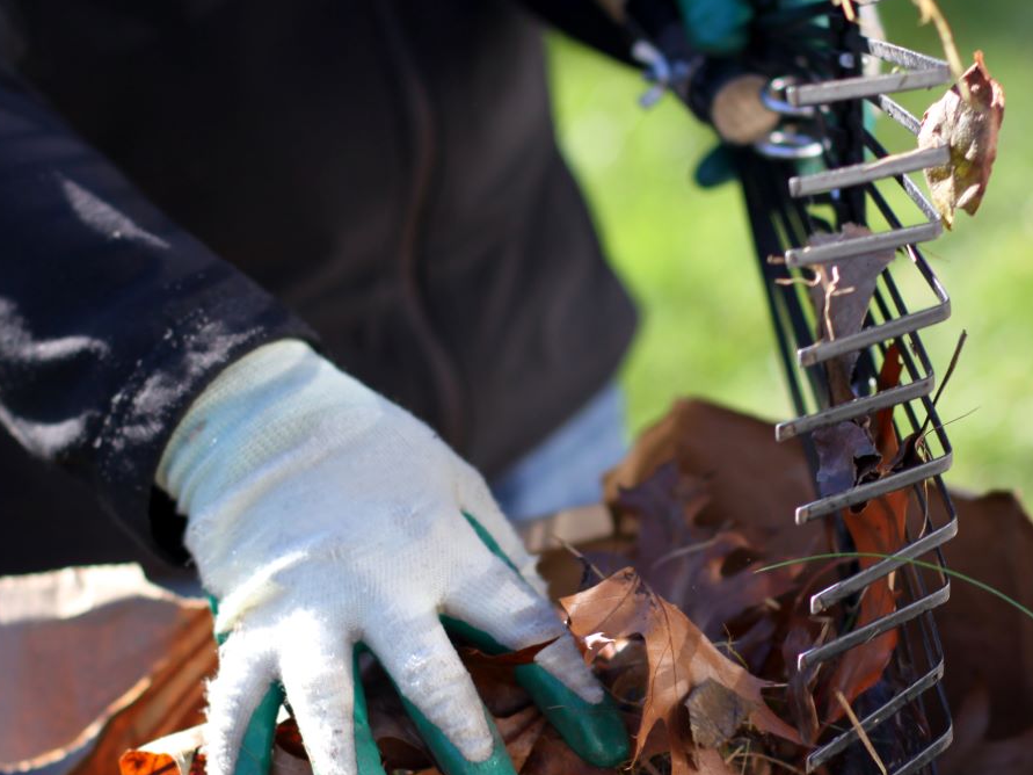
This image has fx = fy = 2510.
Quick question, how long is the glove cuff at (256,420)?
0.084 meters
